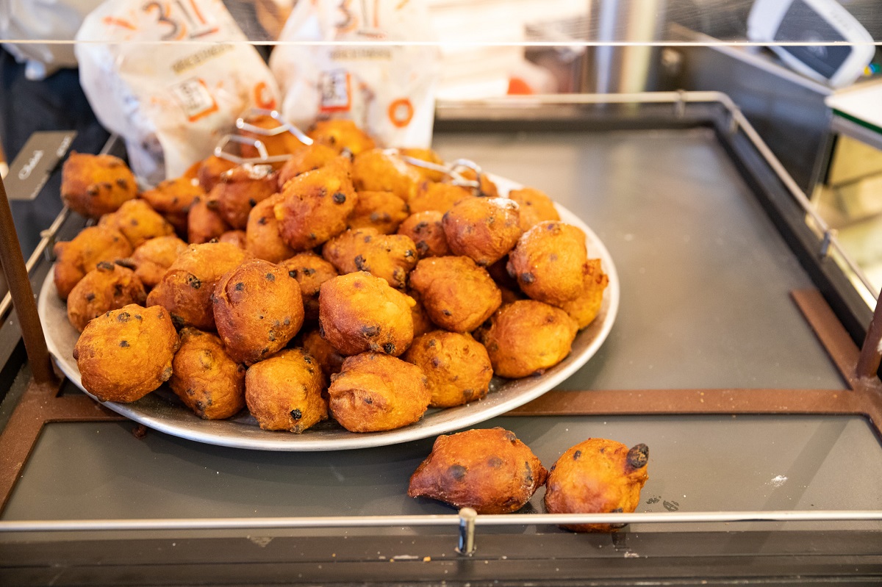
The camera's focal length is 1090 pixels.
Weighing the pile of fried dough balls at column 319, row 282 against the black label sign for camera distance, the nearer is the pile of fried dough balls.
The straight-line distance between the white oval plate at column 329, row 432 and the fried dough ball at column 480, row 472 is 4.7 inches.
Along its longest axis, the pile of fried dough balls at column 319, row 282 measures 16.4 inches.
